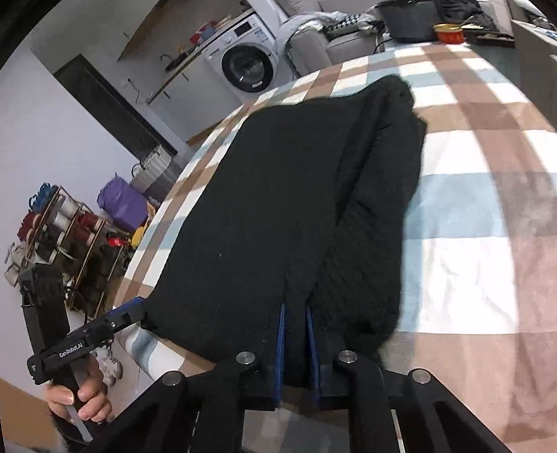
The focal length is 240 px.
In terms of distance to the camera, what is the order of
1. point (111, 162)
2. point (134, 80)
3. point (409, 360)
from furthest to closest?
point (134, 80)
point (111, 162)
point (409, 360)

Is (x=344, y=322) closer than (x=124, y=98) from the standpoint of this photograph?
Yes

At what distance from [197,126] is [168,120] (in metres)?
0.479

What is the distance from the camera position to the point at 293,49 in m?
1.400

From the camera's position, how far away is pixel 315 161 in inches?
8.58

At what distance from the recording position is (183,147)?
3.016 metres

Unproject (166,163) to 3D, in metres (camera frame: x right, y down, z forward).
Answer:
(-0.826, -0.475, 1.579)

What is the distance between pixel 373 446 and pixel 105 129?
243.7 cm

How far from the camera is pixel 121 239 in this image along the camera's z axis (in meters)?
1.065

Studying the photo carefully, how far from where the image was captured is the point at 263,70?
1.789 metres

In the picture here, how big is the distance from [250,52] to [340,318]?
2196 millimetres

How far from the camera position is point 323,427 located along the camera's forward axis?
10.5 cm

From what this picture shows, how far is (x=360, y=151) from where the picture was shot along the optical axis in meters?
0.191

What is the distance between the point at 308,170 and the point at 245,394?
0.191 meters

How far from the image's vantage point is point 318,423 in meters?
0.108

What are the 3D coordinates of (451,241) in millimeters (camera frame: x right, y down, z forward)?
(118, 7, 132)

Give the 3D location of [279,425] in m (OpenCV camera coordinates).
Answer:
(-0.002, 0.132, 0.118)

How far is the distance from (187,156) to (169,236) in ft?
8.843

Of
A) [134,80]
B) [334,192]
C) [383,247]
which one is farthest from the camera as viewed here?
[134,80]

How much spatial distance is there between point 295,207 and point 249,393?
0.515ft

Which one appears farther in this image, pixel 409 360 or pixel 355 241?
pixel 355 241

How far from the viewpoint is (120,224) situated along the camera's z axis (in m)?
1.551

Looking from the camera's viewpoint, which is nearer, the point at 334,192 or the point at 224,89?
the point at 334,192
